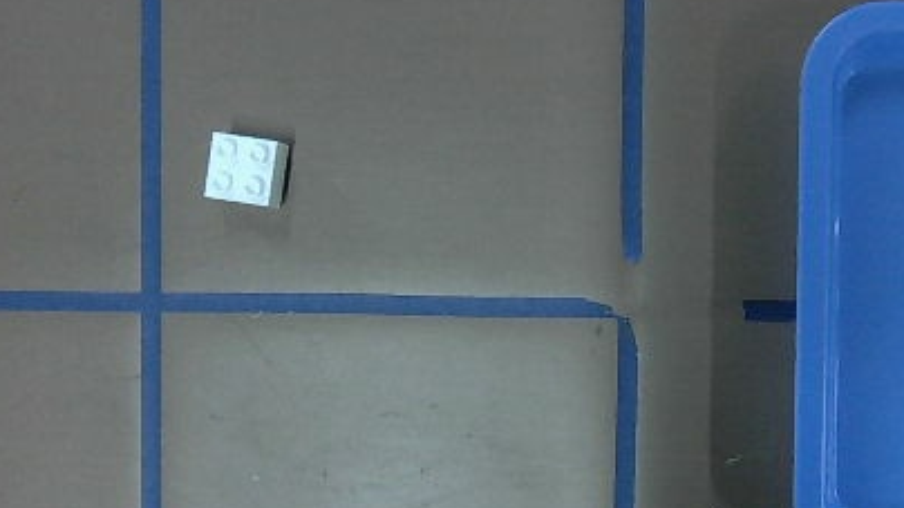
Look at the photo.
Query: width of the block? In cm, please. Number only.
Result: 3.8
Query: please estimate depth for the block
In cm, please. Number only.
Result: 51.3
